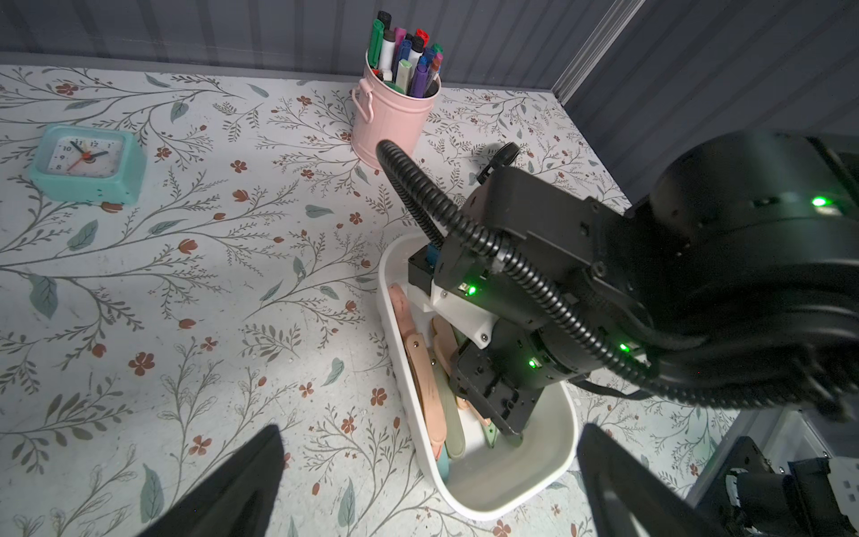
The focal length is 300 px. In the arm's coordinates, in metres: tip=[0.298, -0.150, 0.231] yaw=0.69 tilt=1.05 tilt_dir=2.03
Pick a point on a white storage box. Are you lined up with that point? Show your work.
White storage box: pixel (511, 505)
Where the gripper would land, going straight down: (340, 453)
Gap right in the image ≈ 0.131 m
Gap up in the image ≈ -0.035 m
Image right, in the arm's axes = (cos(yaw), sin(yaw)) = (cos(0.69), sin(0.69)) = (0.771, 0.637)
Image up, in the arm's axes = (-sin(yaw), cos(yaw)) = (-0.637, 0.771)
Move = gap right · image right + gap up · image up = 0.131 · (0.771, 0.637) + (-0.035) · (-0.637, 0.771) = (0.123, 0.056) m
New position = tip + move = (0.298, -0.150) + (0.123, 0.056) = (0.421, -0.094) m
Length of the move = √(0.123² + 0.056²) = 0.135 m
Lined up (within 0.02 m)? 0.135 ≥ 0.02, so no
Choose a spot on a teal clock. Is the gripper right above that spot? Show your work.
Teal clock: pixel (86, 162)
Where the gripper would land, going straight down: (340, 453)
Gap right in the image ≈ -0.257 m
Gap up in the image ≈ 0.211 m
Image right, in the arm's axes = (cos(yaw), sin(yaw)) = (cos(0.69), sin(0.69)) = (0.771, 0.637)
Image up, in the arm's axes = (-sin(yaw), cos(yaw)) = (-0.637, 0.771)
Move = gap right · image right + gap up · image up = -0.257 · (0.771, 0.637) + 0.211 · (-0.637, 0.771) = (-0.333, -0.001) m
New position = tip + move = (0.298, -0.150) + (-0.333, -0.001) = (-0.035, -0.151) m
Length of the move = √((-0.333)² + (-0.001)²) = 0.333 m
Lined up (within 0.02 m)? 0.333 ≥ 0.02, so no
